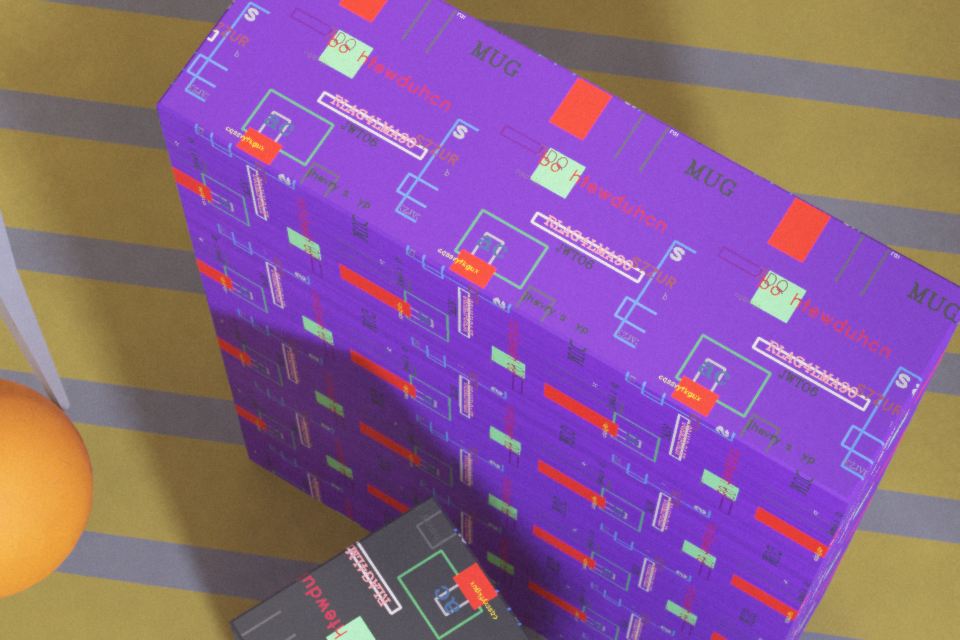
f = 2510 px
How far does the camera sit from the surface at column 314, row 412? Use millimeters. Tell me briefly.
Roughly 767 mm.

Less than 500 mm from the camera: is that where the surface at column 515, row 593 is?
No.

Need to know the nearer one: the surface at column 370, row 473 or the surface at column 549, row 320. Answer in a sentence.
The closer one is the surface at column 549, row 320.

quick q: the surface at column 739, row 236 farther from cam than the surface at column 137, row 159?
No.

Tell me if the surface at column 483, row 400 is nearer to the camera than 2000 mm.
Yes.

